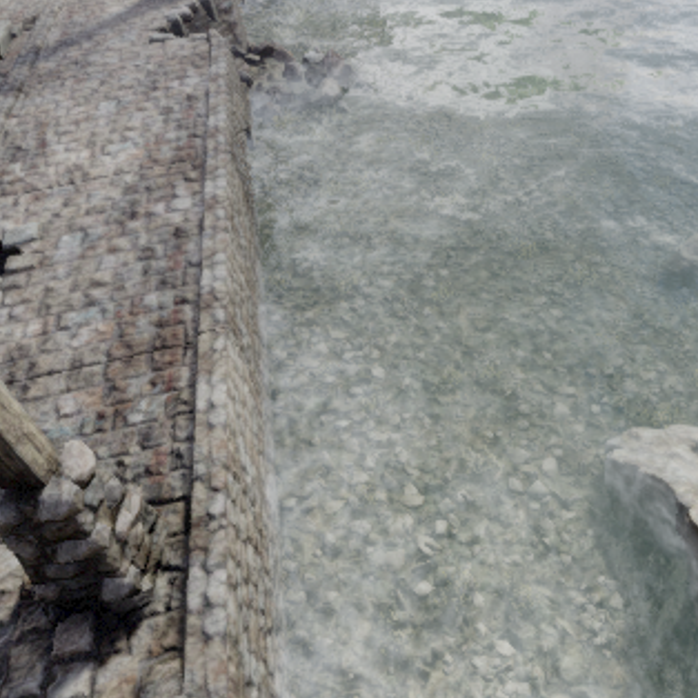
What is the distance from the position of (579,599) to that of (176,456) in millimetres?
4045

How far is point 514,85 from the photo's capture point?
1497cm

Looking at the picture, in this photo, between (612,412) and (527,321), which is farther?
(527,321)

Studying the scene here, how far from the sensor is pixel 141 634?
5463 mm

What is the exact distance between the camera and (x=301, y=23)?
18.9 m

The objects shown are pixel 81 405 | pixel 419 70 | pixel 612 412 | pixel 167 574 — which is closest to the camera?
pixel 167 574

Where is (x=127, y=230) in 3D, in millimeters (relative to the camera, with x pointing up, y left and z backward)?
(1509, 2704, -9602)

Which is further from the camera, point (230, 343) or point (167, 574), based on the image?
point (230, 343)

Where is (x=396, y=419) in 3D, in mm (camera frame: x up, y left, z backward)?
(-856, -647, -8685)

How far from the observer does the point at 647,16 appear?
1685 centimetres

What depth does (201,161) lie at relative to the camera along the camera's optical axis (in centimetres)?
1061

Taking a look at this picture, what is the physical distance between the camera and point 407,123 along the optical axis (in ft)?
47.0

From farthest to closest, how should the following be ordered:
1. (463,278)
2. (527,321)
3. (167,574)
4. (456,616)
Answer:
(463,278) → (527,321) → (456,616) → (167,574)

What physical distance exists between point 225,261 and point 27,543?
4.15 meters

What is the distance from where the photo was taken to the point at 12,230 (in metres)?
9.98

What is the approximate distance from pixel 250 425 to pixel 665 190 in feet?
27.4

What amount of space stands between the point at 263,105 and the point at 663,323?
938cm

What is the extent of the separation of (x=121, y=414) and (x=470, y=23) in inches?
589

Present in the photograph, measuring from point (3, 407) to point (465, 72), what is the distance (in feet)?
45.4

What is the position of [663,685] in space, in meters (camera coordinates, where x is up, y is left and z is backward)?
(-3.04, -2.86, -6.03)

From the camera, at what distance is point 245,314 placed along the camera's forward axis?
346 inches

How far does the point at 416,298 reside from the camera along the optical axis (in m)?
10.3

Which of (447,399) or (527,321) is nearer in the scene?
(447,399)
